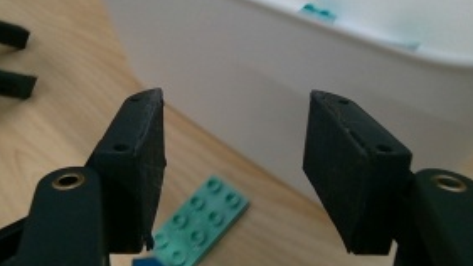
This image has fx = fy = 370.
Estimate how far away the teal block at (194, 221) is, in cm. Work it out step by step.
Actual size ≈ 3.1 cm
Edge pixels: (181, 209), (216, 242)
Apparent size = √((216 − 181)² + (242 − 209)²) = 48 px
Distance from the camera = focal length × actual size / apparent size = 370 × 3.1 / 48 = 23.9 cm
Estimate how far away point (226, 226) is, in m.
0.227
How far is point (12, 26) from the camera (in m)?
0.371
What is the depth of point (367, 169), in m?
0.073
